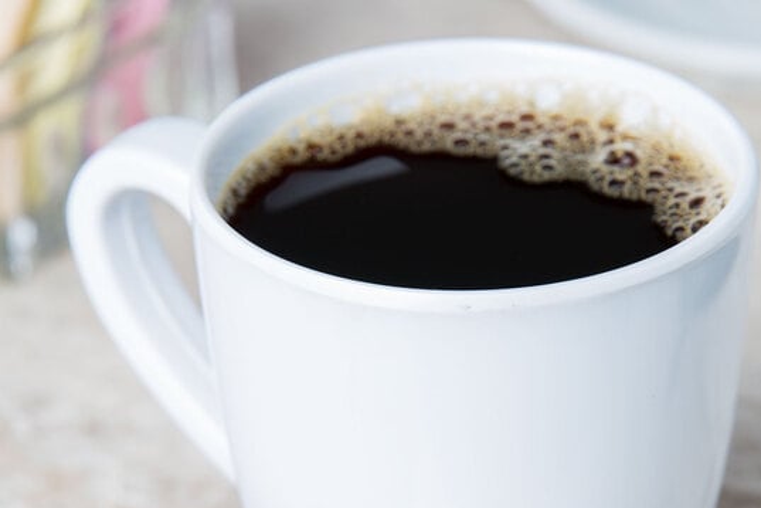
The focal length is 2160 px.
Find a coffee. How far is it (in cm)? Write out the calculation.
Pixel: (472, 193)
Edge pixels: (221, 206), (723, 189)
Apparent span = sqrt((723 - 221)**2 + (206 - 189)**2) = 502 px
Physical span ~ 8.2 cm
Distance from the camera = focal length * physical span / apparent span = 2160 * 8.2 / 502 = 35.3 cm
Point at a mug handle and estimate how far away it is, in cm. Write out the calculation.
Pixel: (149, 271)
Edge pixels: (118, 138), (228, 478)
Apparent span = sqrt((228 - 118)**2 + (478 - 138)**2) = 357 px
Physical span ~ 6.2 cm
Distance from the camera = focal length * physical span / apparent span = 2160 * 6.2 / 357 = 37.5 cm
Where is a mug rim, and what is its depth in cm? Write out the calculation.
Pixel: (475, 297)
Edge pixels: (194, 190), (751, 203)
Apparent span = sqrt((751 - 194)**2 + (203 - 190)**2) = 557 px
Physical span ~ 8.0 cm
Distance from the camera = focal length * physical span / apparent span = 2160 * 8.0 / 557 = 31.0 cm
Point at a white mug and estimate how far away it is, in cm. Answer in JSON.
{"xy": [442, 432], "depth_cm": 31.6}
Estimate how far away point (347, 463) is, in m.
0.326
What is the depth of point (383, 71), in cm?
37.0
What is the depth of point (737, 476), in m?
0.433
